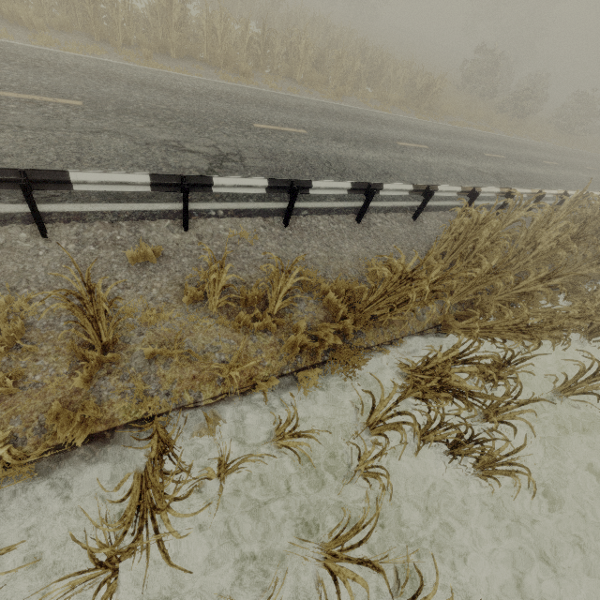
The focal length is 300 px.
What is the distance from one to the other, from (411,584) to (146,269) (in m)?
5.57

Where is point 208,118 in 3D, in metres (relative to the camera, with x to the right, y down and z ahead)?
(-2.46, -4.88, 8.06)

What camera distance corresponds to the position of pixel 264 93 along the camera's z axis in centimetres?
1106

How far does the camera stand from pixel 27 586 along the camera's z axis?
2863mm

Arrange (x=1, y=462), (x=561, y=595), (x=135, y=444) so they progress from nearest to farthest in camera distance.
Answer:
(x=1, y=462) < (x=135, y=444) < (x=561, y=595)

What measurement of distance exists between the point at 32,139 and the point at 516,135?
27.7 m

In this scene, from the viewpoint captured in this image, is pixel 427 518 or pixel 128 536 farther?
pixel 427 518

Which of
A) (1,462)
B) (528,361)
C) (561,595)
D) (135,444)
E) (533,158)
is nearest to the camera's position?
(1,462)

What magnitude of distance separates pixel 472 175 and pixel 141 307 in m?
12.7

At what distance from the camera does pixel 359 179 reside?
850 cm

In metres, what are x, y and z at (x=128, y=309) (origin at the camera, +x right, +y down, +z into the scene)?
(-2.29, 0.13, 4.01)

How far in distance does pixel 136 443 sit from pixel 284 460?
1923 mm

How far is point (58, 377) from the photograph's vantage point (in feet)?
11.0

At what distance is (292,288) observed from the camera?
4.30m

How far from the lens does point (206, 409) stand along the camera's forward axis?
3861 millimetres

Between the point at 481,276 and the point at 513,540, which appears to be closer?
the point at 513,540

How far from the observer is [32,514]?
3037mm

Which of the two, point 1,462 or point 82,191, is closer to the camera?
point 1,462

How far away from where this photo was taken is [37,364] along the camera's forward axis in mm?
3383

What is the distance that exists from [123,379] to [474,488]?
5406mm

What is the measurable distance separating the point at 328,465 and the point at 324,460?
0.26ft

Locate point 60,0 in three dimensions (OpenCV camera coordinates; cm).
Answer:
(-817, -1021, 1023)

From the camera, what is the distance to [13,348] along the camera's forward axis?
3.41m
